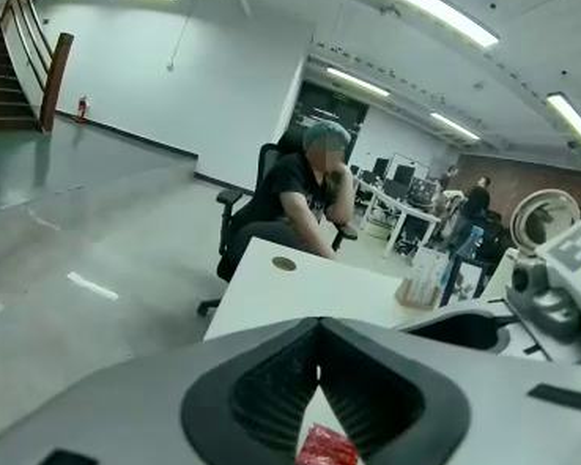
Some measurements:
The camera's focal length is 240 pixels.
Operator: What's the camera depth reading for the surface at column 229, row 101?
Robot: 10.6ft
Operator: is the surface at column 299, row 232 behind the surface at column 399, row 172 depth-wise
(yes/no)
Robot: no
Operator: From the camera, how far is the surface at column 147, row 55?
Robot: 9.5ft
